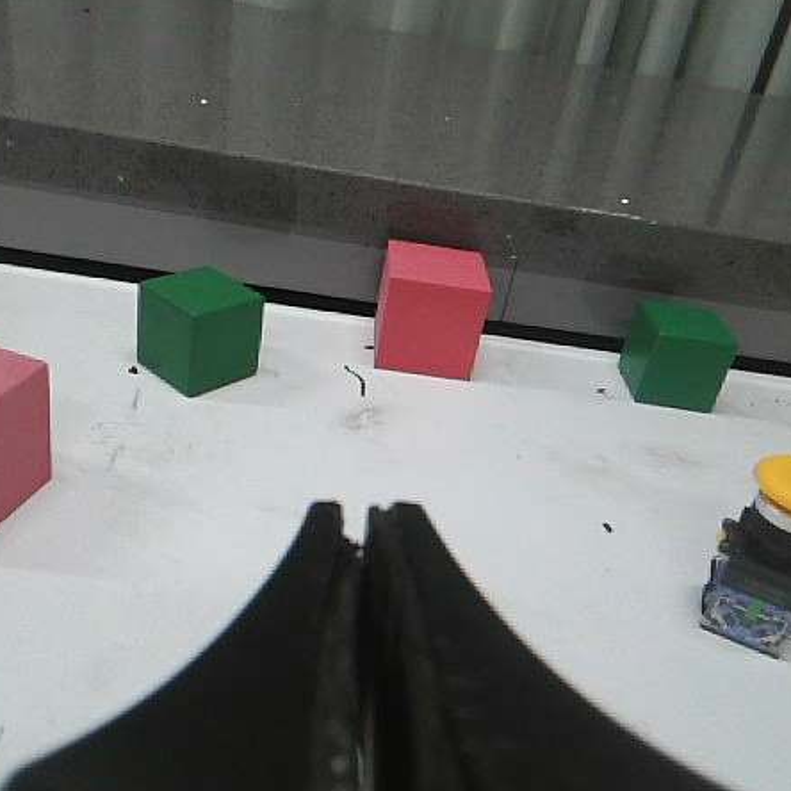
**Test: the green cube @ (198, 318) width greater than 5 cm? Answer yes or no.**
Yes.

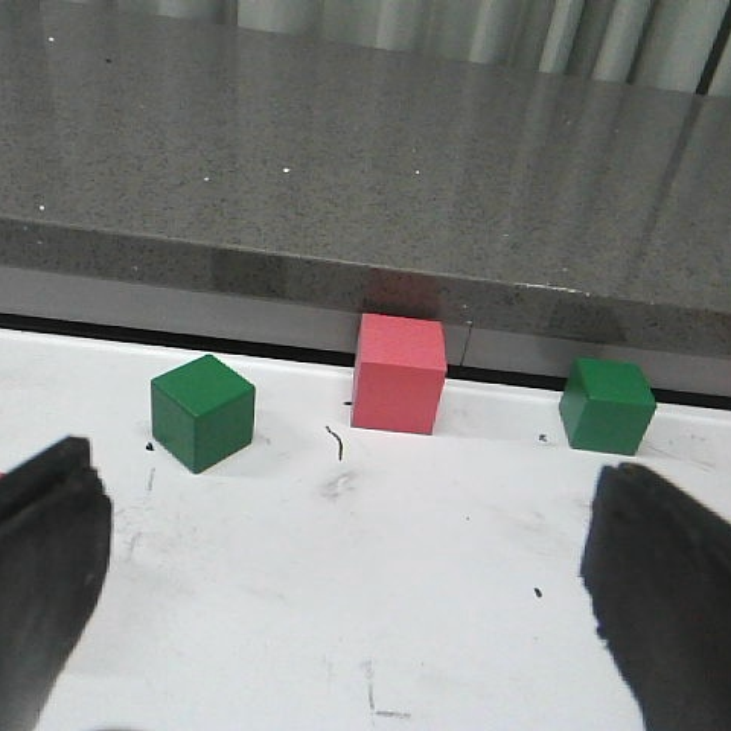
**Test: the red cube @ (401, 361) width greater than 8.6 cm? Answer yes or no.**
No.

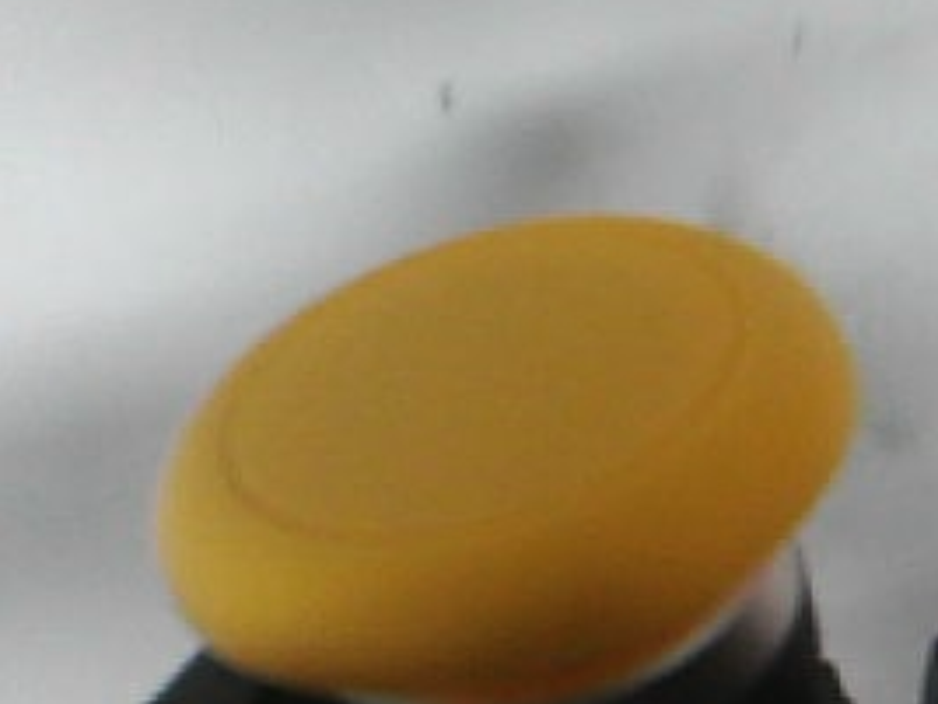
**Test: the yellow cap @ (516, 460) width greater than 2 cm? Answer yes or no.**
Yes.

